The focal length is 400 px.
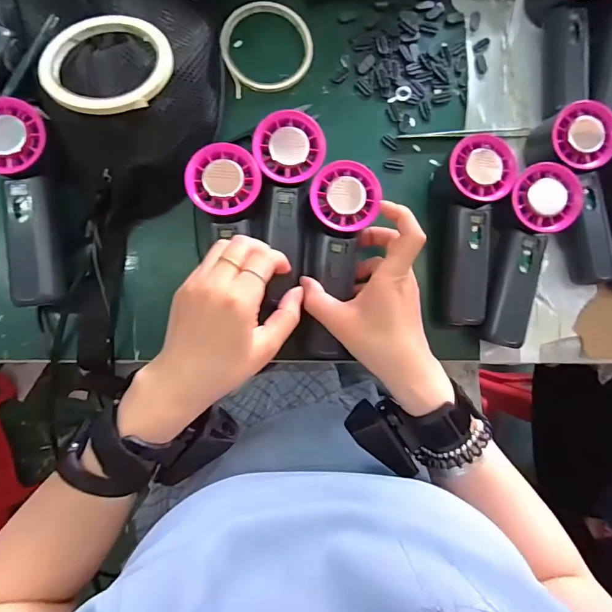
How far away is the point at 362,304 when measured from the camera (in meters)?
0.306

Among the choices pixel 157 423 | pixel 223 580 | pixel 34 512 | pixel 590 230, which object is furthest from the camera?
pixel 590 230

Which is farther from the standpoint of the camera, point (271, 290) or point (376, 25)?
point (376, 25)

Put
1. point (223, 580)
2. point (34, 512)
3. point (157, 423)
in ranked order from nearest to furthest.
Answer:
point (223, 580)
point (157, 423)
point (34, 512)

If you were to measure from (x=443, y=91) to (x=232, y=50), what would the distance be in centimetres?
20.9

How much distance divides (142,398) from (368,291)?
174 mm

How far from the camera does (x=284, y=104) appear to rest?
1.216ft

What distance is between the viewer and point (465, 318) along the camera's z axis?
1.130ft

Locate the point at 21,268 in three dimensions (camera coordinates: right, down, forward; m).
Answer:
(-0.225, -0.031, 0.324)

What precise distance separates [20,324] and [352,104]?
0.355 metres

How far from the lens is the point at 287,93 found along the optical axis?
1.220 feet

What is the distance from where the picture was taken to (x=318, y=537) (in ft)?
0.737

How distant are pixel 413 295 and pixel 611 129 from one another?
0.752 ft

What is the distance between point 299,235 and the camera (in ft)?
1.105

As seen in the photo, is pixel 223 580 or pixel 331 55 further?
pixel 331 55

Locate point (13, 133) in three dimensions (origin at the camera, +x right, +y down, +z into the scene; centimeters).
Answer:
(-22.0, -13.1, 30.1)

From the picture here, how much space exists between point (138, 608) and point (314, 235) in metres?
0.256

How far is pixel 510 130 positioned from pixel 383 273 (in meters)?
0.222

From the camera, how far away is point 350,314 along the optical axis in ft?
1.012

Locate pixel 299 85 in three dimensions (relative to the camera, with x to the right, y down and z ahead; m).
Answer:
(-0.006, -0.213, 0.372)

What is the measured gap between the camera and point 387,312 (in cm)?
29.9

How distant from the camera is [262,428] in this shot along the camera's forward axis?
1.337 feet

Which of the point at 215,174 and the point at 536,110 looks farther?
the point at 536,110
